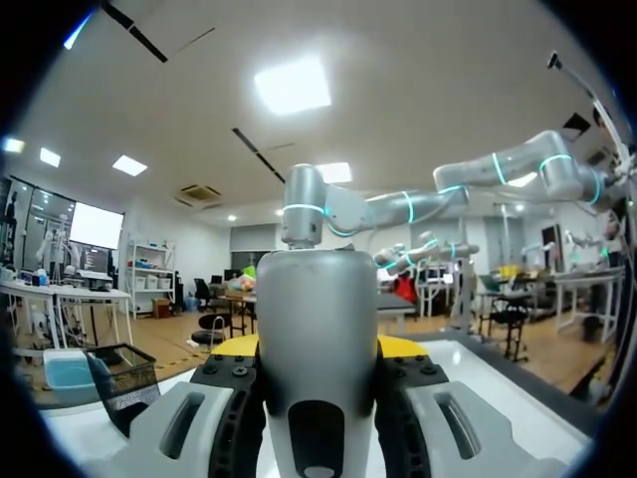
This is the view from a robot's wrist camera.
Where along the depth axis is the spot at pixel (286, 371), counting from the camera in centimetres?
Answer:
7cm
For the spot at pixel (374, 217) and the spot at pixel (441, 316), which is farther from the camera?
Answer:
the spot at pixel (441, 316)
Which is farther away in this picture, the spot at pixel (488, 336) or the spot at pixel (166, 196)?
Answer:
the spot at pixel (166, 196)
Between the spot at pixel (421, 327) and the spot at pixel (185, 198), which is nearer the lens?
Answer:
the spot at pixel (421, 327)
